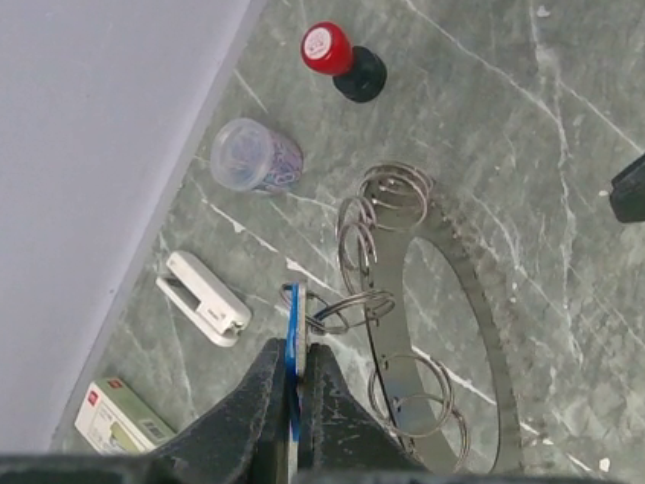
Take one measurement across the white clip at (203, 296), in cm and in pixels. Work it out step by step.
Real span ~ 4.3 cm
Edge pixels: (186, 315), (219, 281)
Apparent span = sqrt((219 - 186)**2 + (315 - 281)**2) = 47 px
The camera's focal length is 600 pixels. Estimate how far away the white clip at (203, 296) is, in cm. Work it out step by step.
Distance = focal length * real span / apparent span = 600 * 4.3 / 47 = 54.9 cm
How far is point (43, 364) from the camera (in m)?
0.633
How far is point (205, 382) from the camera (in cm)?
56.5
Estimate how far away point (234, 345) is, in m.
0.549
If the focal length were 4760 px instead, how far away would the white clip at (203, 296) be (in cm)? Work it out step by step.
Distance = focal length * real span / apparent span = 4760 * 4.3 / 47 = 435.5 cm
